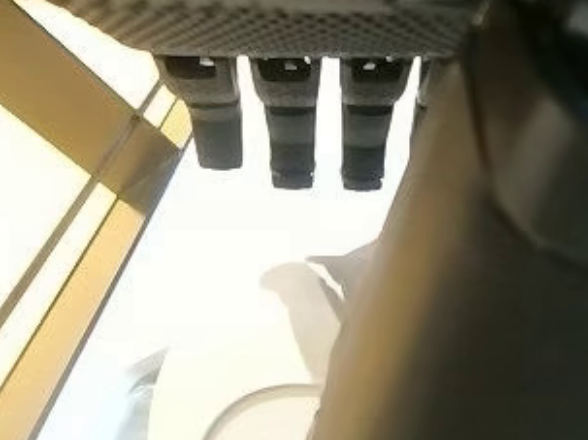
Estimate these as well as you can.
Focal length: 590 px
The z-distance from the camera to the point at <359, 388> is 76 millimeters.
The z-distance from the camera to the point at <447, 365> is 65 millimeters.
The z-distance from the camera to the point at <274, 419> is 252 millimeters.
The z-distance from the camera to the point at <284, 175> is 181 millimeters.
